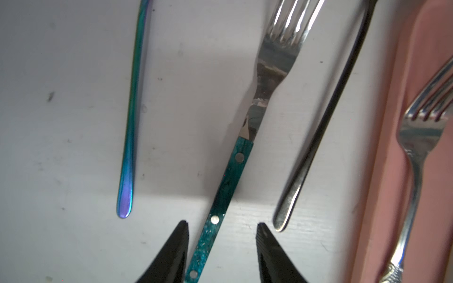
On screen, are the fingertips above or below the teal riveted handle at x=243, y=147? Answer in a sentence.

In the picture, the fingertips are below the teal riveted handle at x=243, y=147.

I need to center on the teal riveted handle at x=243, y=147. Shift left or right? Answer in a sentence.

Measured against the claw, the teal riveted handle at x=243, y=147 lies right.

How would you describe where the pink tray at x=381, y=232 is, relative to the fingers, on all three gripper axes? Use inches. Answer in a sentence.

The TCP reaches the pink tray after a tool-frame translation of 4.5 inches to the right, 0.8 inches down and 0.4 inches forward.

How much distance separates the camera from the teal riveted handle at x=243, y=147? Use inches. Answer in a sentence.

The depth of the teal riveted handle at x=243, y=147 is 4.2 inches.

